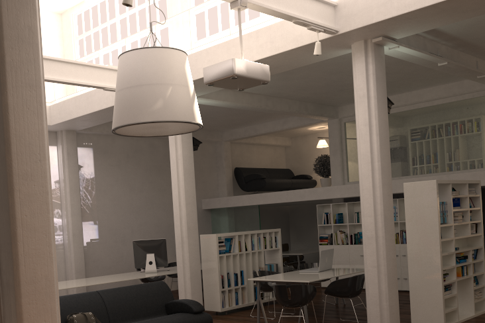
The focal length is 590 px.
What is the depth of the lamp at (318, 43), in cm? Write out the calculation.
Opposite edges: (319, 33), (316, 55)
Physical span ≈ 34.2 cm
Span in pixels = √((319 - 316)² + (55 - 33)²) = 22 px
Distance = focal length × physical span / span in pixels = 590 × 34.2 / 22 = 917.2 cm
